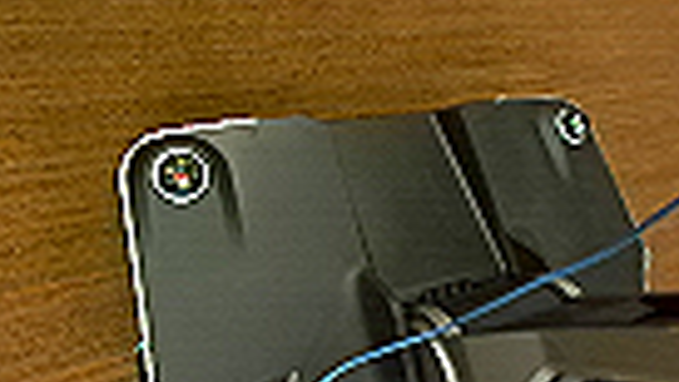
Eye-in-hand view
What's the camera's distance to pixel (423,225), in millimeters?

The estimated depth of pixel (423,225) from the camera is 554 millimeters.

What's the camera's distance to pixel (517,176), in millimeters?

The estimated depth of pixel (517,176) from the camera is 587 millimeters.

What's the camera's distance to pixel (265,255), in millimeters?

The estimated depth of pixel (265,255) from the camera is 456 millimeters.

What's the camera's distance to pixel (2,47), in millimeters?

The estimated depth of pixel (2,47) from the camera is 667 millimeters.

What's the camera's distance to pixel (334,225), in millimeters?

The estimated depth of pixel (334,225) from the camera is 485 millimeters.

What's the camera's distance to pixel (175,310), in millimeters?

The estimated depth of pixel (175,310) from the camera is 420 millimeters.

